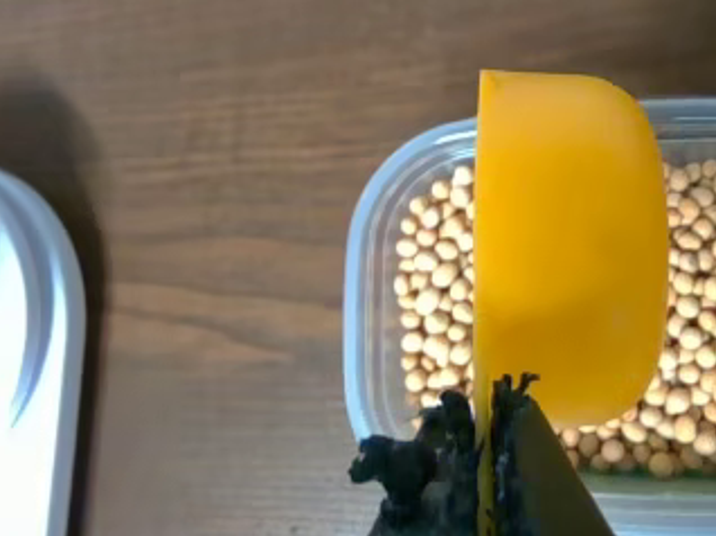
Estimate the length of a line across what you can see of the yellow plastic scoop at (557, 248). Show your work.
Physical size ≈ 3.1 cm
Opposite edges: (476, 248), (667, 248)
Apparent size = 667 − 476 = 191 px
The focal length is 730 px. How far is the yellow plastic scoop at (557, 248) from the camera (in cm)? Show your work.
Depth = focal length × physical size ÷ apparent size = 730 × 3.1 ÷ 191 = 11.8 cm
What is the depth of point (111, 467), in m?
0.308
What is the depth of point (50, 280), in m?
0.300
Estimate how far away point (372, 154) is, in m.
0.301
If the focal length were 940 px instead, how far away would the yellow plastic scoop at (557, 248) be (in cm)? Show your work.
Depth = focal length × physical size ÷ apparent size = 940 × 3.1 ÷ 191 = 15.3 cm
